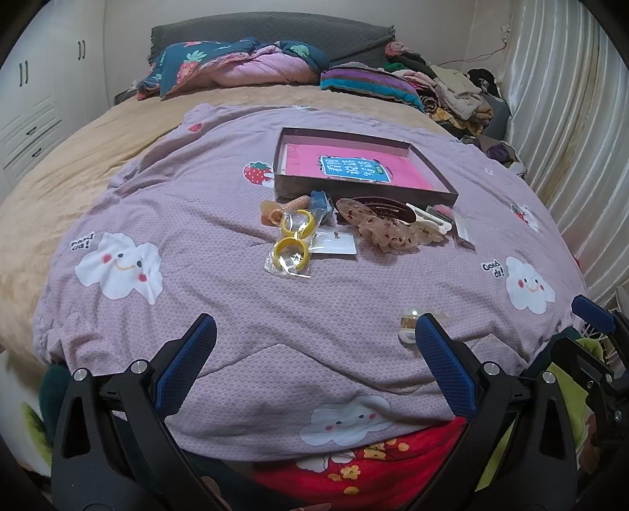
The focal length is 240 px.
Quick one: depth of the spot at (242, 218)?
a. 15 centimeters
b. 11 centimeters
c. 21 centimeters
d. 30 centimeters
d
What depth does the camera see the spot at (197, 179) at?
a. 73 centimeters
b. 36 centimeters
b
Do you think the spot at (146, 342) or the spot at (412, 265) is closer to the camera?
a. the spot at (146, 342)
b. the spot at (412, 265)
a
